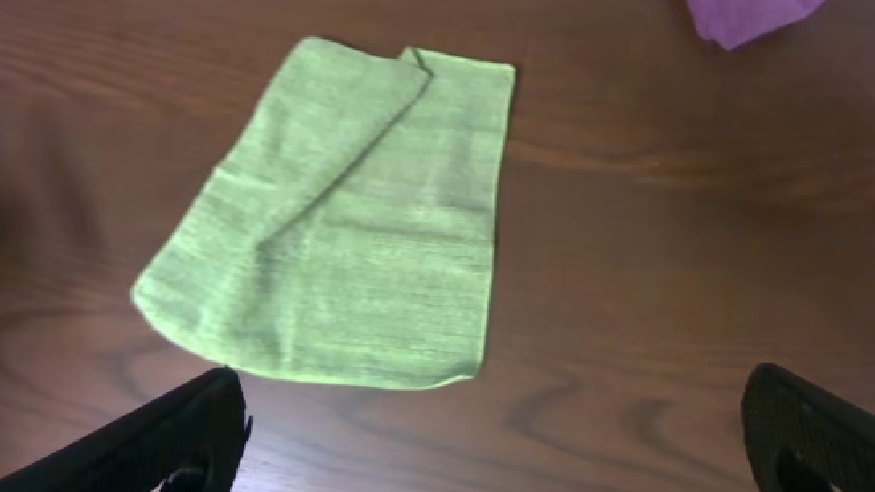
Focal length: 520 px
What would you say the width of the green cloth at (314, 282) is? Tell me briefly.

Maybe 25.8 centimetres.

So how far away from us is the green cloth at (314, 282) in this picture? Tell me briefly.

Around 43.4 centimetres.

